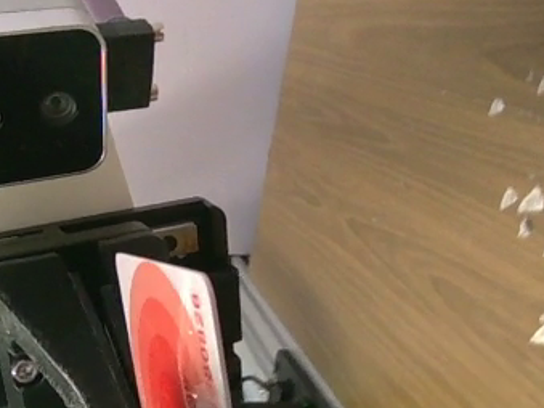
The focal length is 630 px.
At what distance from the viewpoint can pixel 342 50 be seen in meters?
0.549

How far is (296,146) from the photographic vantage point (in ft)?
2.057

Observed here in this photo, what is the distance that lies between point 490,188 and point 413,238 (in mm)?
76

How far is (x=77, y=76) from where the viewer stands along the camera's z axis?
0.494 ft

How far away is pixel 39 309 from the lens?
0.445ft

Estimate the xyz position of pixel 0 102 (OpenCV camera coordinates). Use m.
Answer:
(-0.065, -0.025, 0.146)

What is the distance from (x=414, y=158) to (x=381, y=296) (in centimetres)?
9.9

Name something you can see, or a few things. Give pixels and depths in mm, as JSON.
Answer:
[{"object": "red-and-white credit card", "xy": [191, 367], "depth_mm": 84}]

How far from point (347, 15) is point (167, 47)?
0.221m

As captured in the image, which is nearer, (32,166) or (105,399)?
(105,399)

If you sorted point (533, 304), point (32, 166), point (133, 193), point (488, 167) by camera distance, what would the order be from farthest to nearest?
point (133, 193) > point (488, 167) > point (533, 304) > point (32, 166)

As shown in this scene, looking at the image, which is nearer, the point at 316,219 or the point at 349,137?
the point at 349,137

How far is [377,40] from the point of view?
1.617 feet

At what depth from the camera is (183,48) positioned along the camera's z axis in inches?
27.00

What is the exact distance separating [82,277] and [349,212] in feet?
1.209

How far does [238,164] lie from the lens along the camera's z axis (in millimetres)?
740

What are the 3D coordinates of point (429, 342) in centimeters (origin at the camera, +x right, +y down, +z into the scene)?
(9.5, 8.5, 39.2)

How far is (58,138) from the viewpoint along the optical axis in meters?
0.160
